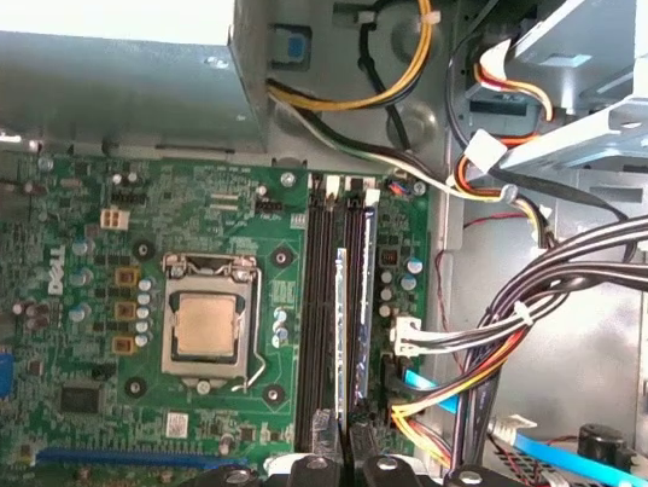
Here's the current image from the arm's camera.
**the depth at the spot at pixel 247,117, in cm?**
19

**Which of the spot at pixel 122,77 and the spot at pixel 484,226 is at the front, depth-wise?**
spot at pixel 122,77

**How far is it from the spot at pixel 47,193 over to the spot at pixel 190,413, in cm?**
14

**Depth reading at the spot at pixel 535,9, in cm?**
20

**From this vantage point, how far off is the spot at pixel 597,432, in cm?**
26

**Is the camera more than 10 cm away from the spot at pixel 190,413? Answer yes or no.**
Yes.

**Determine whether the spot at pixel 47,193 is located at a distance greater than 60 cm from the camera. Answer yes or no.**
No.

